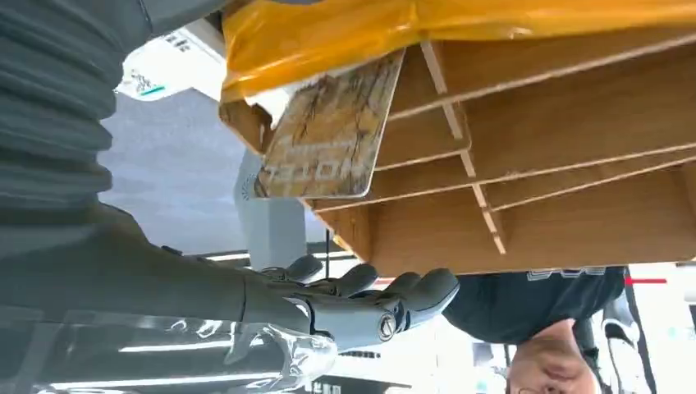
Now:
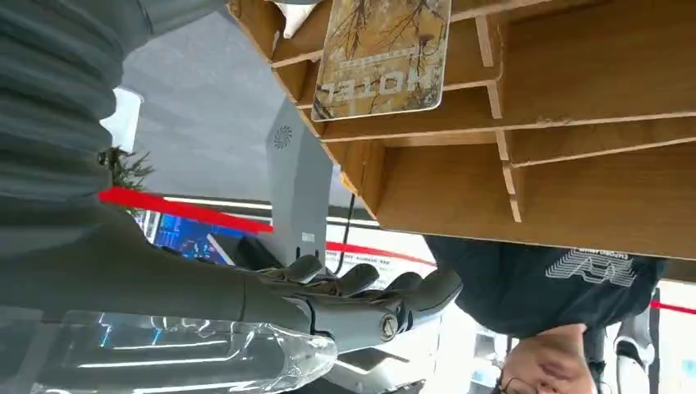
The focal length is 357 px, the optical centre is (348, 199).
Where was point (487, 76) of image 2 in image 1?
[459, 147]
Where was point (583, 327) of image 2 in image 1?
[571, 321]
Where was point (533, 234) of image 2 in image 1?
[518, 261]
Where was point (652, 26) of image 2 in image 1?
[579, 89]
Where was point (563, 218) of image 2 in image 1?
[541, 245]
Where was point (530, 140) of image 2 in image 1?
[501, 189]
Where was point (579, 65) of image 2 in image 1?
[530, 124]
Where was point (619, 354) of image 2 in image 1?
[608, 336]
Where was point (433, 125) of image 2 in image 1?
[414, 188]
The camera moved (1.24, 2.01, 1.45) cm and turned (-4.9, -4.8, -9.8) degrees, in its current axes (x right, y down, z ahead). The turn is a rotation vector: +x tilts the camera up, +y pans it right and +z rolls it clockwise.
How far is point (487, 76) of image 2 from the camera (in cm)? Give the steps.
Match in image 1: (459, 147)
Lens distortion: small
Corrected for the turn = (459, 147) rotated by (4.9, 4.8, 9.8) degrees = (505, 137)
Disparity in y = 137 - 76 = 61 px
Pixels from centre = 137 - 199 = -62 px
Depth = (focal length * move down - pixels from centre * move ahead) / disparity = (357 * 2.01 - (-62) * 1.45) / 61 = (717.57 - (-89.9)) / 61 = 807.47 / 61 = 13.2 cm
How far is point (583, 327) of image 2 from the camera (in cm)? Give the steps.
Match in image 1: (571, 321)
Lens distortion: small
Corrected for the turn = (571, 321) rotated by (4.9, 4.8, 9.8) degrees = (584, 333)
Disparity in y = 333 - 327 = 6 px, too small to triangulate
Depth by eye ≈ 74.1 cm
